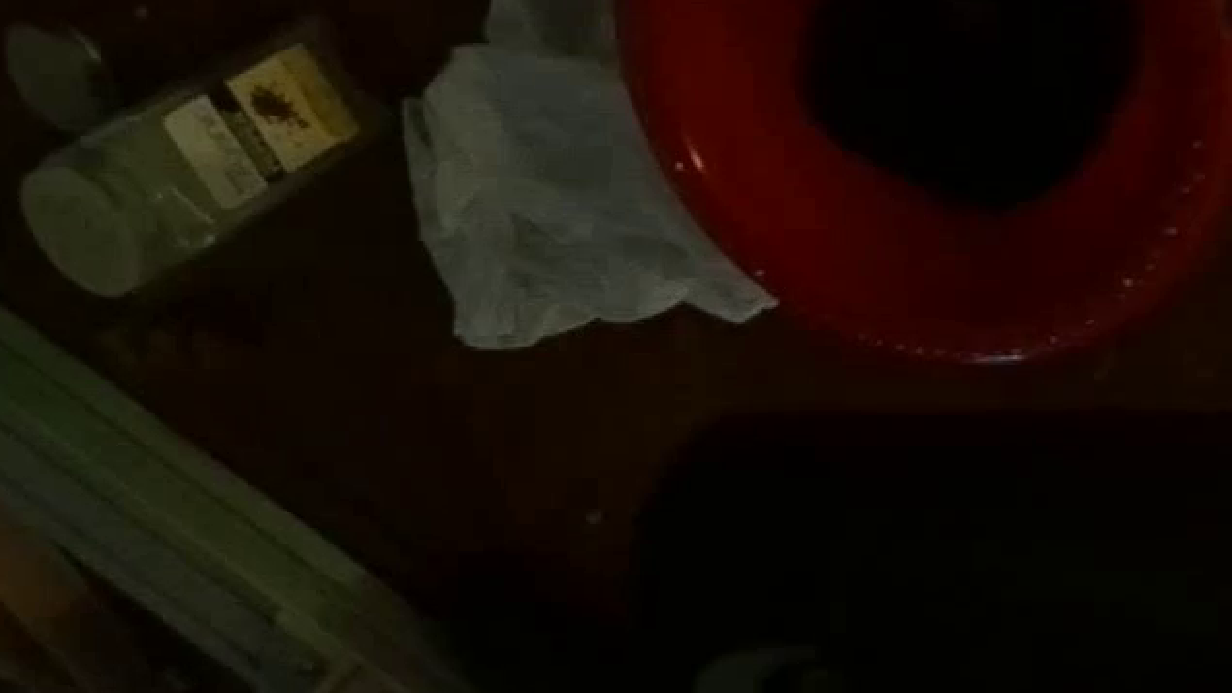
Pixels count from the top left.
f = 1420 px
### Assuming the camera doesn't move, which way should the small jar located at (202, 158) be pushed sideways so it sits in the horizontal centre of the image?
right

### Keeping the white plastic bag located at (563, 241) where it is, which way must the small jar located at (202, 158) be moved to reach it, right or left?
right

